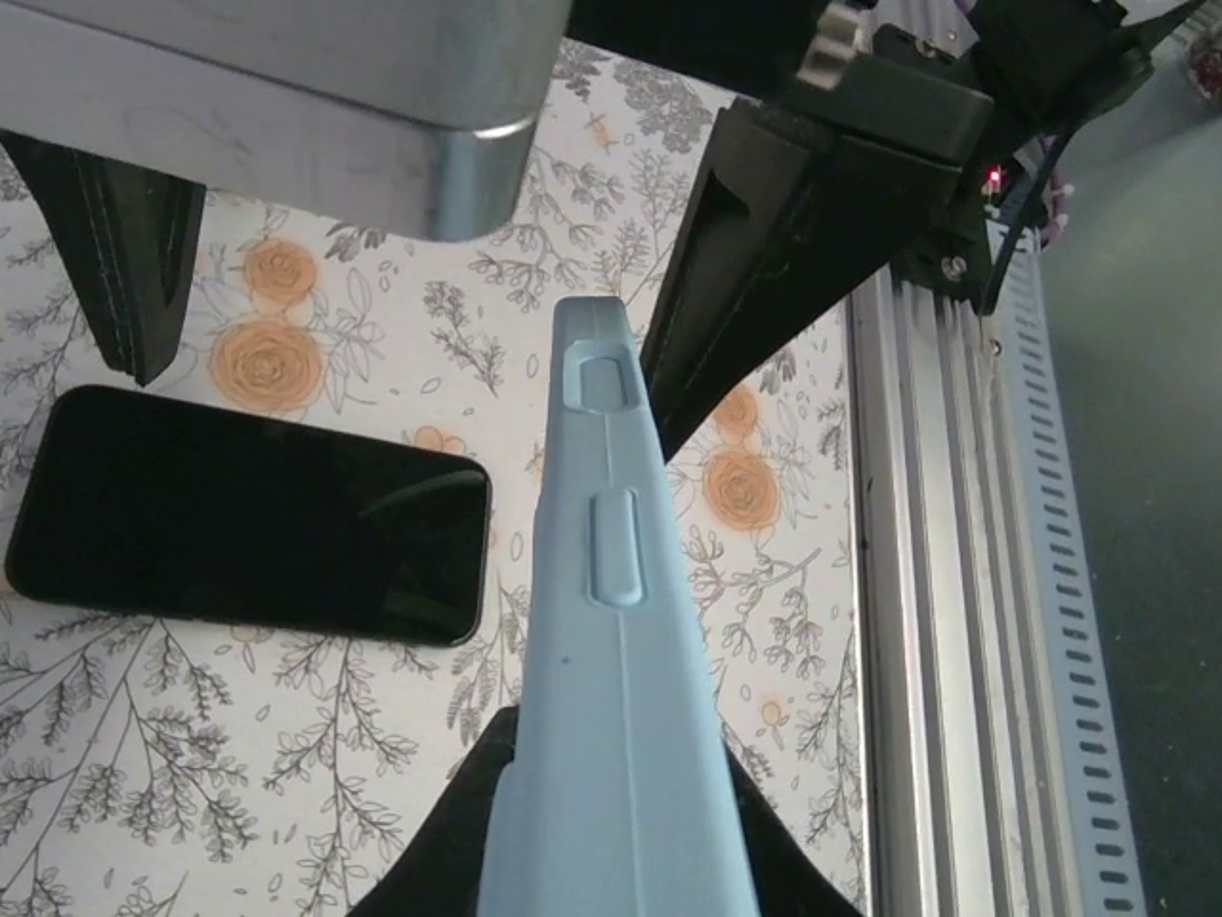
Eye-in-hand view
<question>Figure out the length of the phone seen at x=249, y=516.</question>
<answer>Roughly 0.147 m.</answer>
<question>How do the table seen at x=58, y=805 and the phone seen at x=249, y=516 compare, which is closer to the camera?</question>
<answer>The table.</answer>
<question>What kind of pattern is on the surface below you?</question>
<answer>The surface is white with a printed pattern of orange flowers and grey leafy sprigs.</answer>
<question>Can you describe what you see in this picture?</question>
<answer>A long light blue piece and black gripper parts are in front of a flower-patterned surface where a black smartphone lies, with a grey metal object at the upper left and a metal rail along the right.</answer>
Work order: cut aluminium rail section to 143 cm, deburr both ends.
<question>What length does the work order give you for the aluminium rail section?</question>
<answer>The work order gives a length of 143 cm.</answer>
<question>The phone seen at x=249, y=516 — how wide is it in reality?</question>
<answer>Roughly 0.070 m.</answer>
